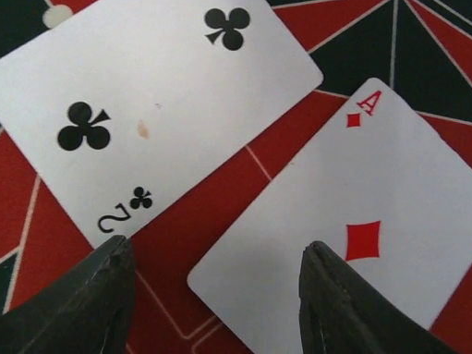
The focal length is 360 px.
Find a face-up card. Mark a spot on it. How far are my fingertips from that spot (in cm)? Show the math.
Where the fingertips would meet: at (221, 253), depth ≈ 9.6 cm
Face-up card: at (375, 188), depth ≈ 11.0 cm
Forward = object depth - fingertip depth = 11.0 - 9.6 = 1.4 cm
Right of the fingertips ≈ 4.7 cm
Down from the fingertips ≈ -1.5 cm
Distance = sqrt(forward^2 + right^2 + down^2) = sqrt(1.4^2 + 4.7^2 + (-1.5)^2) = 5.1 cm
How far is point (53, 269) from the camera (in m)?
0.095
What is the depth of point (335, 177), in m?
0.109
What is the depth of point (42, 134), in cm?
10.0
